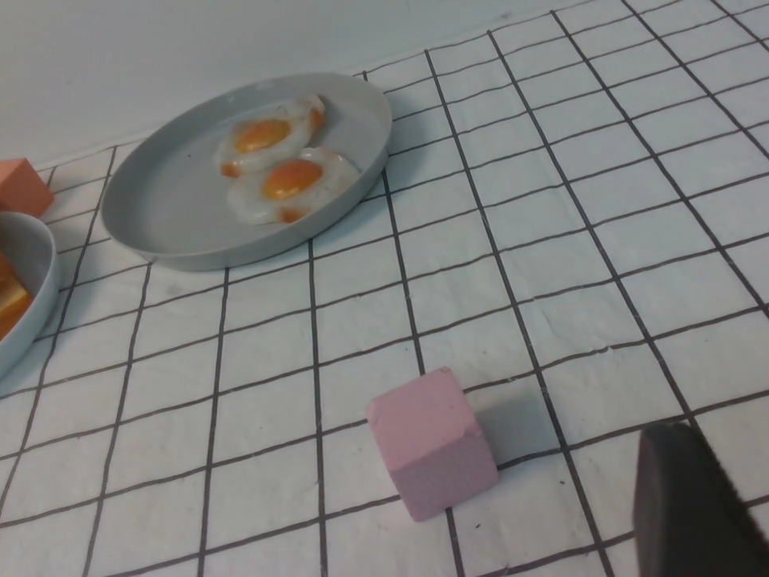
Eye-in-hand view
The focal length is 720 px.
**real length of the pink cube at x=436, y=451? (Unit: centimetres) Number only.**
4.6

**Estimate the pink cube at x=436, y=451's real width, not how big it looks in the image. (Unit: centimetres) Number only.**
3.3

